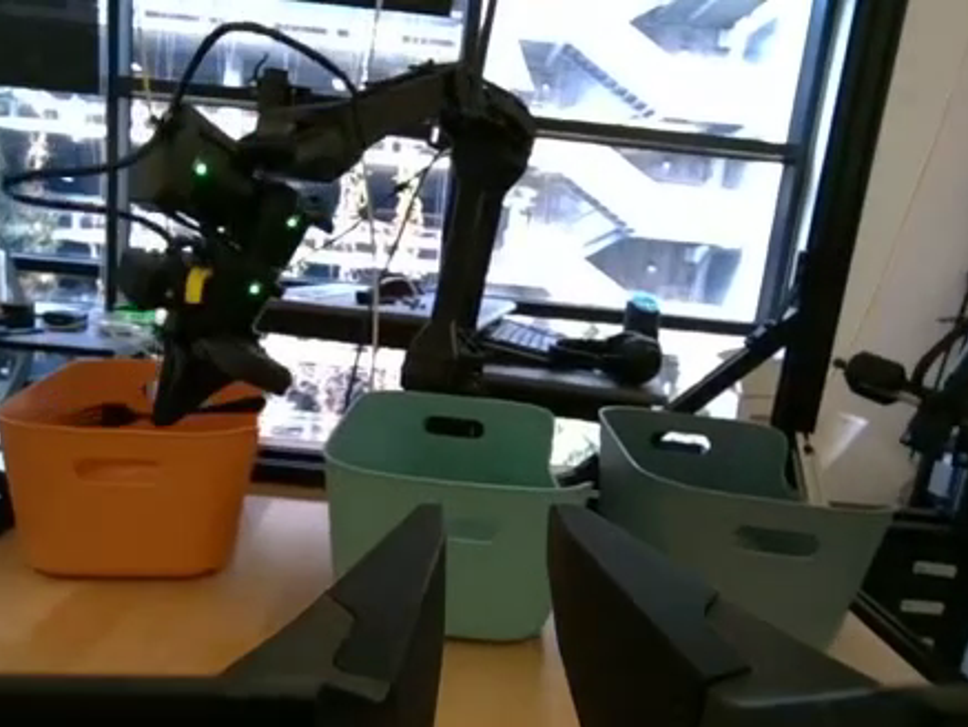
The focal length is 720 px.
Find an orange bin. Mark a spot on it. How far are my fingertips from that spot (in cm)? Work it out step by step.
Where the fingertips would meet: pixel (493, 532), depth ≈ 11.0 cm
Orange bin: pixel (127, 490), depth ≈ 51.4 cm
Ahead = object depth - fingertip depth = 51.4 - 11.0 = 40.4 cm
Right of the fingertips ≈ -22.6 cm
Down from the fingertips ≈ 4.1 cm
Distance = sqrt(ahead^2 + right^2 + down^2) = sqrt(40.4^2 + (-22.6)^2 + 4.1^2) = 46.5 cm
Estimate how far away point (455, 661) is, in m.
0.48
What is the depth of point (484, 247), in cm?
75.4
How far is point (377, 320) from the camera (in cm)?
132.0
